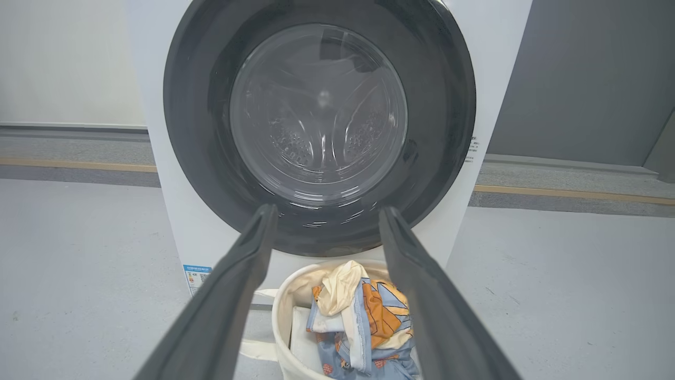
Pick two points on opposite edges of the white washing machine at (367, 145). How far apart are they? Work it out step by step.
Actual span ≈ 63.3 cm
Edge pixels: (152, 145), (487, 145)
Apparent span = 487 - 152 = 335 px
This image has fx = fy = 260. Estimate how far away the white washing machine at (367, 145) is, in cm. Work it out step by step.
Depth = focal length · actual span / apparent span = 260 · 63.3 / 335 = 49.1 cm
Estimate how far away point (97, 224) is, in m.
1.013
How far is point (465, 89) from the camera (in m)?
0.399
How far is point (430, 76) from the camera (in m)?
0.403
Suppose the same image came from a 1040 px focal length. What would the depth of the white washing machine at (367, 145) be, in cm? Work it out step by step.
Depth = focal length · actual span / apparent span = 1040 · 63.3 / 335 = 196.5 cm
